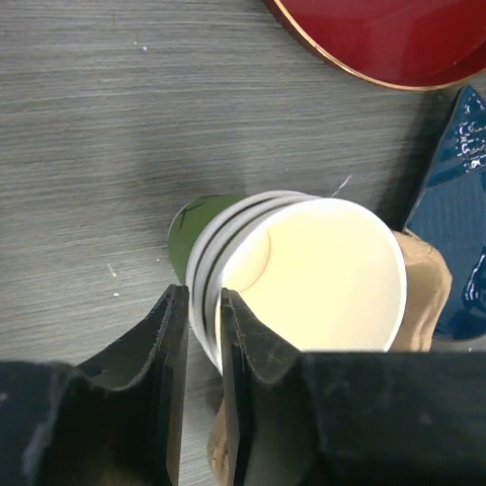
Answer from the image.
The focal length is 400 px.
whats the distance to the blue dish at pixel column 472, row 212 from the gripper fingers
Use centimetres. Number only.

29.7

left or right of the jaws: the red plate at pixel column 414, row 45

right

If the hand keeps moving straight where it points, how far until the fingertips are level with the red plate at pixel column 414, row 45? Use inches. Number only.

8.9

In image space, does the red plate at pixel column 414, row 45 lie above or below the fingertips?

above

